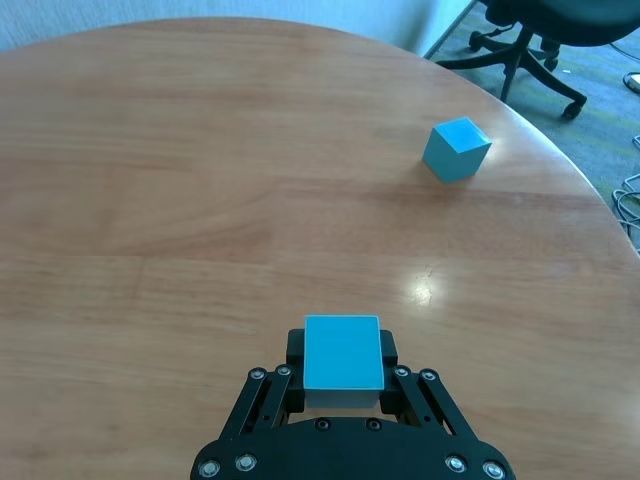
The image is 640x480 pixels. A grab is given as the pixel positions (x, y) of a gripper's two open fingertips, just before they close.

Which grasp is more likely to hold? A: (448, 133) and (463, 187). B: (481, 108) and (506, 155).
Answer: A

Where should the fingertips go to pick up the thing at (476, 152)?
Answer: [[423, 131], [468, 194]]

